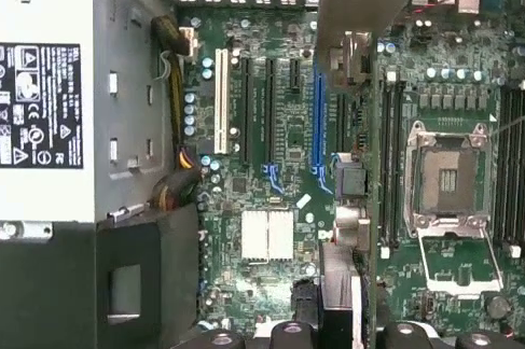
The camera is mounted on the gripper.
4 centimetres: is the processor socket at [447, 181] wider than that? Yes or no?
Yes
If I'm looking through this camera, how far away is the motherboard at [275, 135]? Round it. Say it as you would aloud.
Thirty-seven centimetres
What depth would a depth sensor at the camera report for the processor socket at [447, 181]? Round it. Say it as you would aloud.
Thirty-seven centimetres
